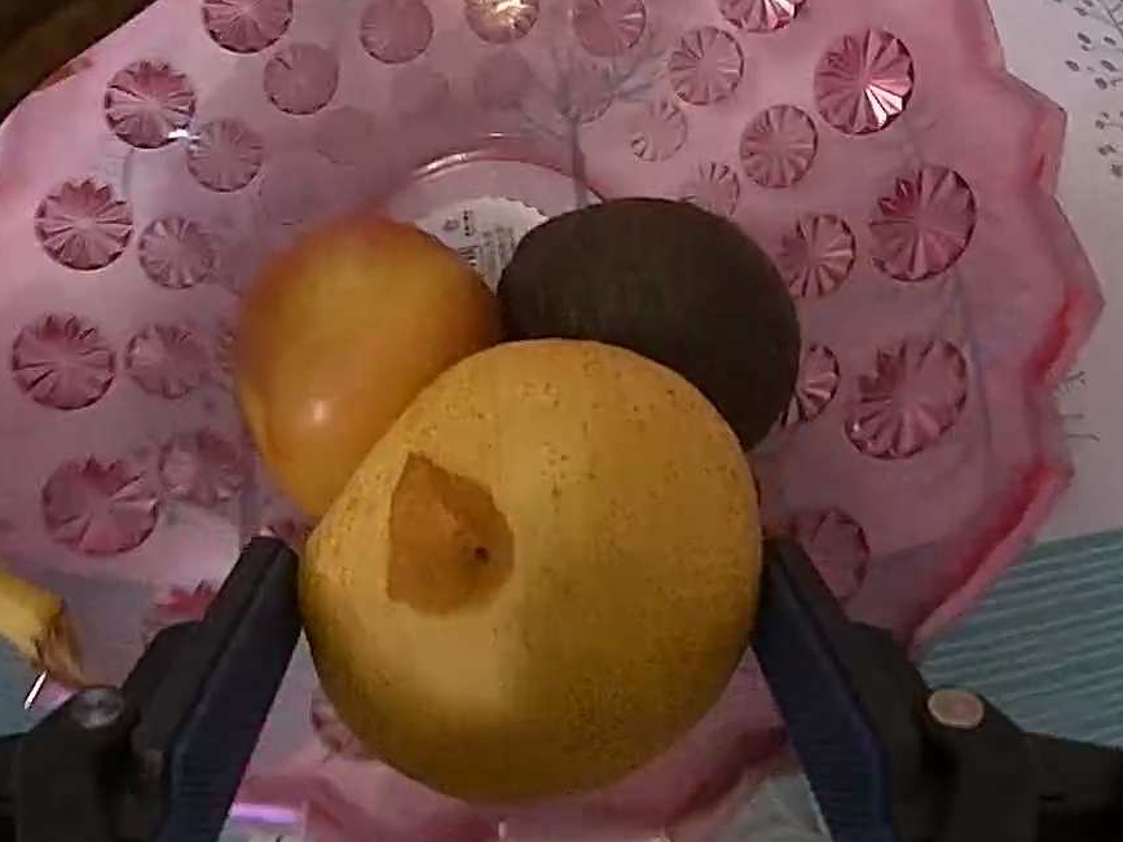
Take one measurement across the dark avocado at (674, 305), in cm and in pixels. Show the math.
Real size ≈ 6.2 cm
Edges: (522, 238), (799, 361)
Size in the image = √((799 − 522)² + (361 − 238)²) = 303 px
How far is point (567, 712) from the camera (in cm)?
9.0
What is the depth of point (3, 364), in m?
0.169
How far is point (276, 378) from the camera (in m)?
0.149
